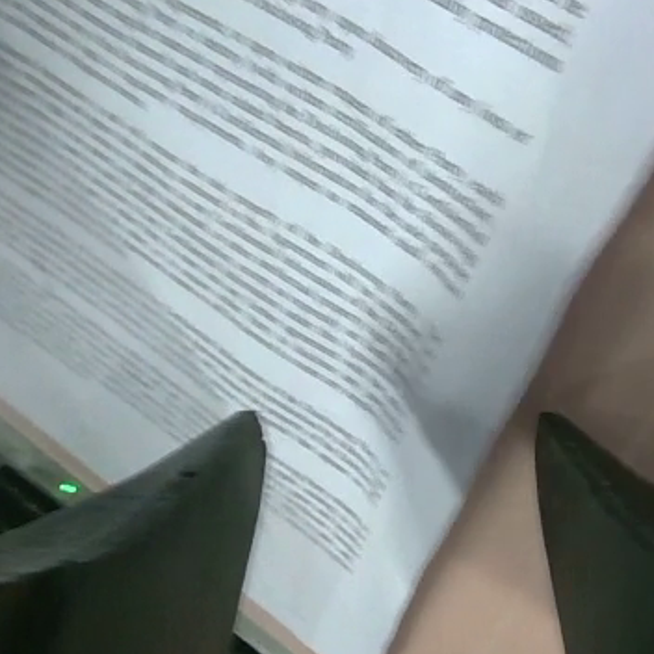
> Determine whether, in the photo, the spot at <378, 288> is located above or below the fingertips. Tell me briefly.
In the photo, the spot at <378, 288> is above the fingertips.
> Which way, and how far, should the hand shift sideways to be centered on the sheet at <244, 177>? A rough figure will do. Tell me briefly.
About 36 mm left.
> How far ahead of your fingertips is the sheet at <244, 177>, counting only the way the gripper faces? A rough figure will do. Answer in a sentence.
The sheet at <244, 177> is 52 mm ahead.
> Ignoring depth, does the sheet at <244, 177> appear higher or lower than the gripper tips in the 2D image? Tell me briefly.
The sheet at <244, 177> is higher in the 2D image.
